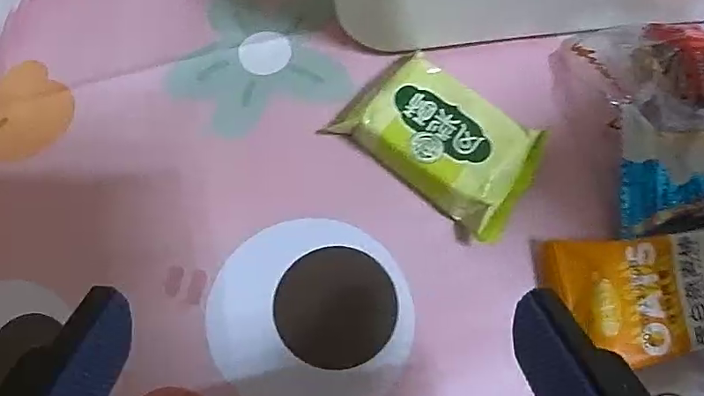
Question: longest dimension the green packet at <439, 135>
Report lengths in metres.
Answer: 0.065 metres

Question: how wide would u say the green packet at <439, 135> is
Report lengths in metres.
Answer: 0.040 metres

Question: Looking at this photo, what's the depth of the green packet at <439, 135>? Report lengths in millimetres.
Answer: 180 millimetres

